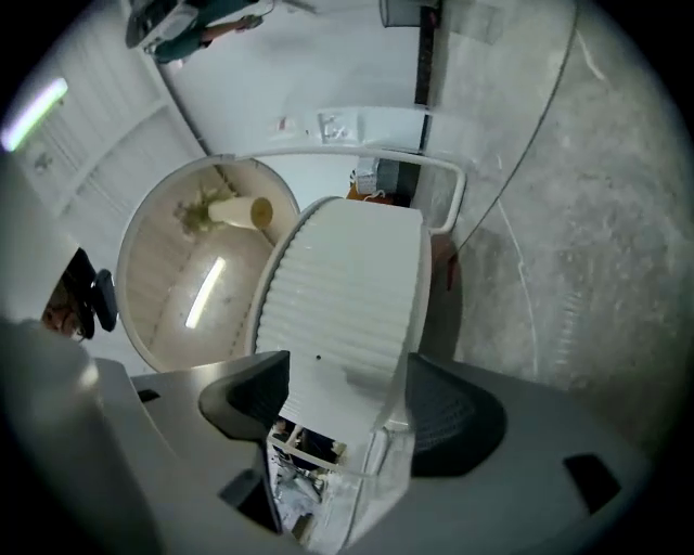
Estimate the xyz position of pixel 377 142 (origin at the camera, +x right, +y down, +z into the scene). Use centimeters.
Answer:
(21.8, -95.7, 97.5)

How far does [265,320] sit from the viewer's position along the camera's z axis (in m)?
0.170

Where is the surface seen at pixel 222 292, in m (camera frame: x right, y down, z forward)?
(-2.381, 0.303, 2.700)

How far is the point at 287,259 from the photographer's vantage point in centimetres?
18.2

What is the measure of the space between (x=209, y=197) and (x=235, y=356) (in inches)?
156.71

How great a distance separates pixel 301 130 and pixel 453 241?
1.517m

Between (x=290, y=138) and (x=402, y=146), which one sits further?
(x=290, y=138)

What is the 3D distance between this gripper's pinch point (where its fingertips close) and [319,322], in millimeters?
53

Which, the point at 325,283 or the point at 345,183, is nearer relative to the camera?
the point at 325,283

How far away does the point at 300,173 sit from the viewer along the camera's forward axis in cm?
175.7

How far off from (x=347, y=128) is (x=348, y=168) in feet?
2.007

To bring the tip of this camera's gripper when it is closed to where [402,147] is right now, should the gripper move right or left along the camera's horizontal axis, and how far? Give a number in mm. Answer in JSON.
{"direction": "right", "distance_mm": 396}

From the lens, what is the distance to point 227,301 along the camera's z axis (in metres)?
2.849

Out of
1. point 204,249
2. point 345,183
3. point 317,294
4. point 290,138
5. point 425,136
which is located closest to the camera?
point 317,294

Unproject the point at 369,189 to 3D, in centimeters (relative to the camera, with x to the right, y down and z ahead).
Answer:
(15.8, -63.2, 110.3)

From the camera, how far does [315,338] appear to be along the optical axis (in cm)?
15.2

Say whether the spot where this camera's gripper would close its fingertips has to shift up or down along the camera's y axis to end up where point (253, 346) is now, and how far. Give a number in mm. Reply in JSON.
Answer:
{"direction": "down", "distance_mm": 29}

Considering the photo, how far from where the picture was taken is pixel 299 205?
2.263 meters

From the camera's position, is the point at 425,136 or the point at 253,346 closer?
the point at 253,346

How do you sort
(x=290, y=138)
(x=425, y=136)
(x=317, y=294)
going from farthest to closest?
(x=290, y=138) > (x=425, y=136) > (x=317, y=294)

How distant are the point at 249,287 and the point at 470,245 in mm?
4016

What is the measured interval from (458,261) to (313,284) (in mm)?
172

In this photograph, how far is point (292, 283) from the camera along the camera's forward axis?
17.1 centimetres

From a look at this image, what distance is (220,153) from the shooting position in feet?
5.356

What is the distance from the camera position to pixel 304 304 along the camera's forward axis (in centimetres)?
16.3

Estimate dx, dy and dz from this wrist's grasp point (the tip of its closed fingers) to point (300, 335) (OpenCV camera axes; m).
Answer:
(-0.040, 0.006, 0.050)

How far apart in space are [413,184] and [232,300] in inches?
142.82
